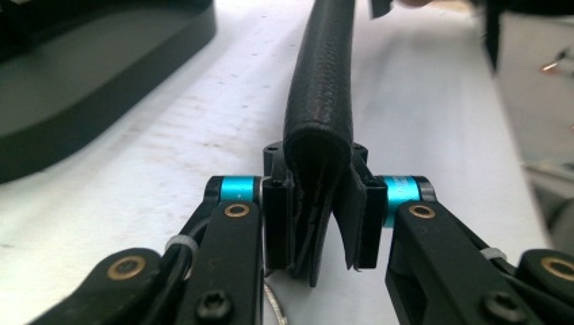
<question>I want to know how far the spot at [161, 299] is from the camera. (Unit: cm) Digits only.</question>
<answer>5.5</answer>
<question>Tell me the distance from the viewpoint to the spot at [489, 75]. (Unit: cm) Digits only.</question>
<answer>28.0</answer>
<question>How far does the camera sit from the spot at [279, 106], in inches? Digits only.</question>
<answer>9.0</answer>
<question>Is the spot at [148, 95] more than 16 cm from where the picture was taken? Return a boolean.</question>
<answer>true</answer>
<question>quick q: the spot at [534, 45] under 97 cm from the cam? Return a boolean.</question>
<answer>false</answer>
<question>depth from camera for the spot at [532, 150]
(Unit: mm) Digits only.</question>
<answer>1326</answer>
